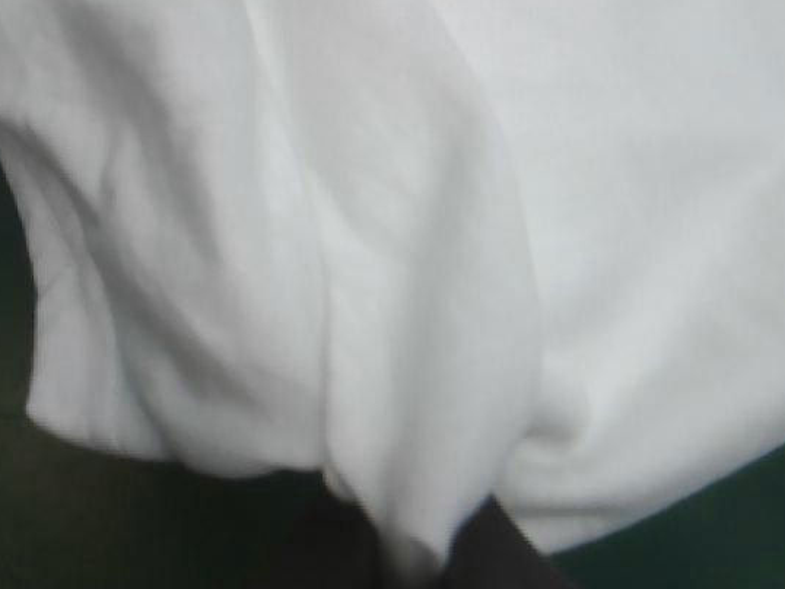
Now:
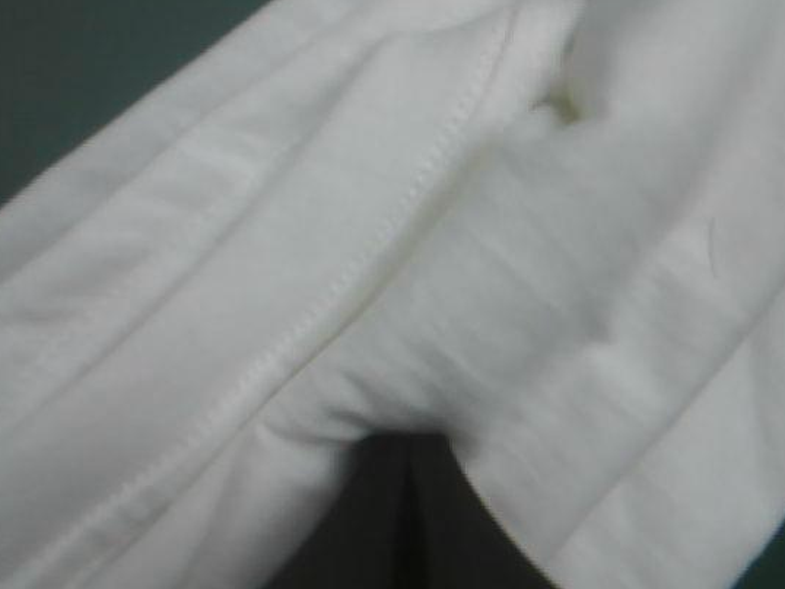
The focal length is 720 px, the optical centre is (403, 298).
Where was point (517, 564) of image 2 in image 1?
on the gripper
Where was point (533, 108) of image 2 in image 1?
out of view
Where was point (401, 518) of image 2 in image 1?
on the gripper
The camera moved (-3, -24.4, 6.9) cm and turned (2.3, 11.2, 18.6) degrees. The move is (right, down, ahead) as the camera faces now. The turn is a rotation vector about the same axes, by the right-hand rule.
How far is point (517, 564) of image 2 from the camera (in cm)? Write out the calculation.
Same point in image 1: it moves with the camera, so can't triangulate
Depth ≈ 7.9 cm
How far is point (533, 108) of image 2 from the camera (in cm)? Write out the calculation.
Same point in image 1: out of view, so can't triangulate
Depth ≈ 12.1 cm
